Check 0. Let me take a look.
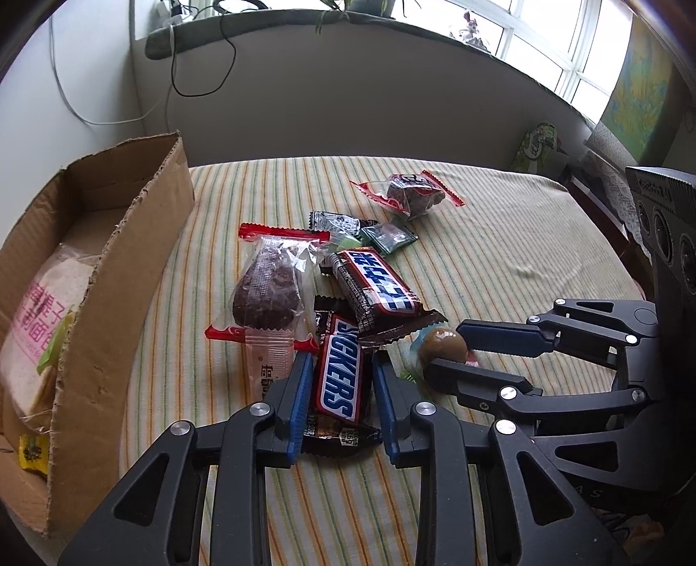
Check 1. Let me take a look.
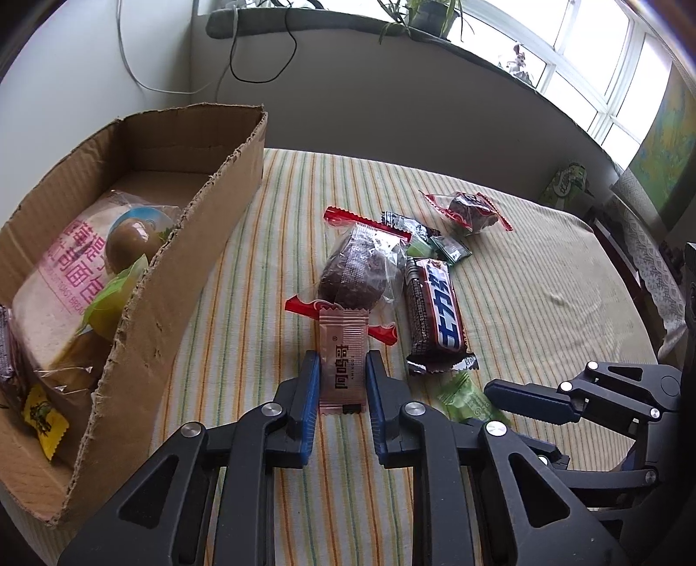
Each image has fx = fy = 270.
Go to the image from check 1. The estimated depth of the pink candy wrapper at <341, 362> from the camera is 4.5 inches.
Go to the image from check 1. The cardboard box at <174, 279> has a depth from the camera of 3.5 inches.
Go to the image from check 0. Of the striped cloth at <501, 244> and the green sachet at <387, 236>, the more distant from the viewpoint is the striped cloth.
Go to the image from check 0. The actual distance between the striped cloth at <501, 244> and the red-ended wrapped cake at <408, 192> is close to 4.1 inches.
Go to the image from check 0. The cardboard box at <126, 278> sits 4.0 inches from the camera.
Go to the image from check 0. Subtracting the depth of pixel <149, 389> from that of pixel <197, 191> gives 3.5 inches.
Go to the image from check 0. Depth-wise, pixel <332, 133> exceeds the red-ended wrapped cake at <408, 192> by 15.1 inches.
